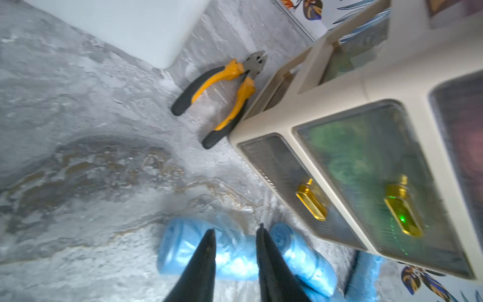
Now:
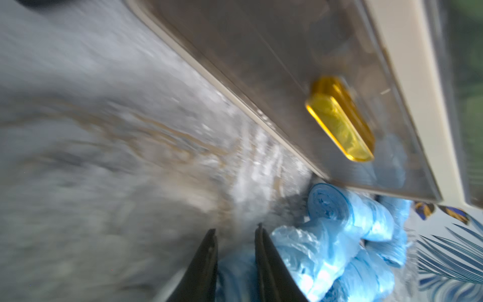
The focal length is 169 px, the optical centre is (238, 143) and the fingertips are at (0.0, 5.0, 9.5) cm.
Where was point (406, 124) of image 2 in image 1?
[335, 209]
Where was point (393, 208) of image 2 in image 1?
[366, 267]
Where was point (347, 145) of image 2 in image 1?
[314, 212]
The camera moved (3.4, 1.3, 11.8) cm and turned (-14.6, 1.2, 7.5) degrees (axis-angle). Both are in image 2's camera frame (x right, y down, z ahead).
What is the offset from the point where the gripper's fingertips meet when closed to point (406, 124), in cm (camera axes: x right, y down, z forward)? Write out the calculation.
Match in image 1: (335, 209)
Lens distortion: small
With the camera's turn undone = (335, 209) rotated by (14.6, -1.2, -7.5) degrees = (330, 151)
Disparity in x = 330 - 406 = -76 px
Pixels from centre = 330 - 238 = 92 px
Depth = (focal length * move right - pixels from centre * move ahead) / disparity = (169 * 3.4 - 92 * 11.8) / (-76) = (574.6 - 1085.6) / (-76) = -511 / (-76) = 6.7 cm
Right of the camera = (x - centre x) * depth / focal length = (406 - 238) * 6.7 / 169 = 6.7 cm
Down from the camera = (y - centre y) * depth / focal length = (124 - 143) * 6.7 / 169 = -0.8 cm
From the fingertips = (right, down, depth) - fingertips = (6.7, -0.8, 6.7) - (0.0, 5.0, 9.5) = (6.7, -5.8, -2.8) cm
Would closing now pinch that exact spot? no
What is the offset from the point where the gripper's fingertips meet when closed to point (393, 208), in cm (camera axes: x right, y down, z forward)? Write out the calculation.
Match in image 1: (366, 267)
Lens distortion: small
With the camera's turn undone = (366, 267) rotated by (14.6, -1.2, -7.5) degrees = (356, 195)
Disparity in x = 356 - 393 = -37 px
Pixels from centre = 356 - 238 = 118 px
Depth = (focal length * move right - pixels from centre * move ahead) / disparity = (169 * 3.4 - 118 * 11.8) / (-37) = (574.6 - 1392.4) / (-37) = -817.8 / (-37) = 22.1 cm
Right of the camera ~ 20.4 cm
Down from the camera ~ 7.9 cm
From the fingertips = (right, down, depth) - fingertips = (20.4, 7.9, 22.1) - (0.0, 5.0, 9.5) = (20.4, 2.9, 12.6) cm
Would closing now pinch that exact spot? no
